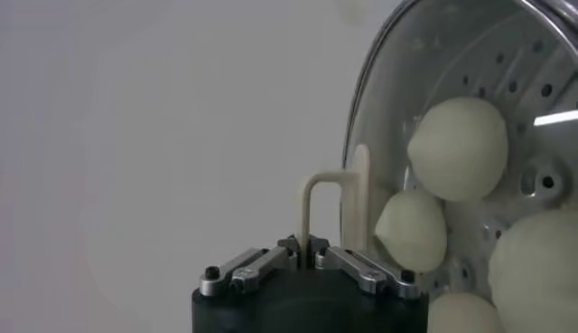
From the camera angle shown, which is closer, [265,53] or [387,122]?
[387,122]

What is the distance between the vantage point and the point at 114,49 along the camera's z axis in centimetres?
51.0

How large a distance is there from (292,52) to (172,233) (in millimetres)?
383

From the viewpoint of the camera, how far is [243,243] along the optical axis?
1.728ft

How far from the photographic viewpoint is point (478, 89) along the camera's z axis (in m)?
0.217

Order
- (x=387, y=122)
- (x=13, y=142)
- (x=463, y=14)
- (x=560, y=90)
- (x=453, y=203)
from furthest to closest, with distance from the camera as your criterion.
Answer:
(x=13, y=142) > (x=387, y=122) > (x=453, y=203) > (x=463, y=14) > (x=560, y=90)

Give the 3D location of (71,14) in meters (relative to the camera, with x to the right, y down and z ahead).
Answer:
(-0.371, -0.266, 0.504)

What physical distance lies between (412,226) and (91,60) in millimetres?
563

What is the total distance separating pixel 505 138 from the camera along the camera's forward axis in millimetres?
198

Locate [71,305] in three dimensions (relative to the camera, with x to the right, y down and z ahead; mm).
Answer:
(-363, 223, 494)

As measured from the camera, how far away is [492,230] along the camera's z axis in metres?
0.203

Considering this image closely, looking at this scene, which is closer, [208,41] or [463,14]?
[463,14]

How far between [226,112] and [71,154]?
26.9 cm

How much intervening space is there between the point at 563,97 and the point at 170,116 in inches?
19.94

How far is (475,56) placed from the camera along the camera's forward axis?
0.212 metres

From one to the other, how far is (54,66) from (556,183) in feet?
2.190

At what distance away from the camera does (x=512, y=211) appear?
191 millimetres

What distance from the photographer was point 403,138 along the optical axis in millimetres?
283

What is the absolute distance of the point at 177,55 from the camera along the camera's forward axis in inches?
20.50

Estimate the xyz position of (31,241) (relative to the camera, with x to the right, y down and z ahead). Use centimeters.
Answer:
(-43.0, 11.6, 49.2)

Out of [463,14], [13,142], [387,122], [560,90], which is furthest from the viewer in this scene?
[13,142]

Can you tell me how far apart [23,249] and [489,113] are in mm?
666

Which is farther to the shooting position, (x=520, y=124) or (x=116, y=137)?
(x=116, y=137)
